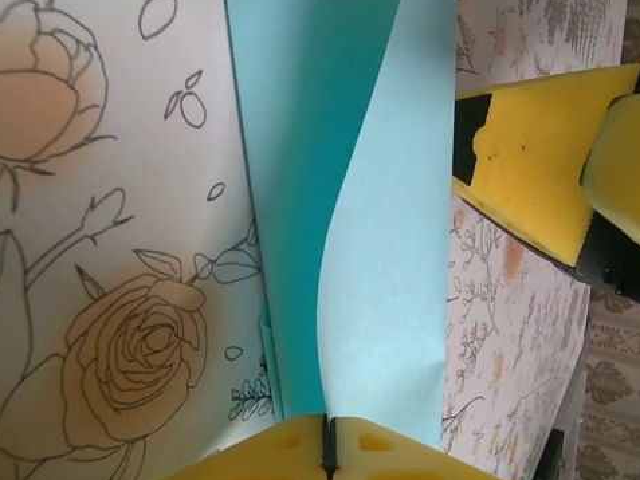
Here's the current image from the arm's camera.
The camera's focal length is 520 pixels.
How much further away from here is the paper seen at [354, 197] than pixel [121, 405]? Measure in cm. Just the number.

2.3

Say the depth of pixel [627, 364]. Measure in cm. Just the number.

65.9

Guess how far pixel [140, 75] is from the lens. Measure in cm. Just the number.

7.1

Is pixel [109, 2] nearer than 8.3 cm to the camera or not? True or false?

True.

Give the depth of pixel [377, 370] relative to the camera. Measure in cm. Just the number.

10.8

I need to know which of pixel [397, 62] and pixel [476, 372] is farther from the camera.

pixel [476, 372]

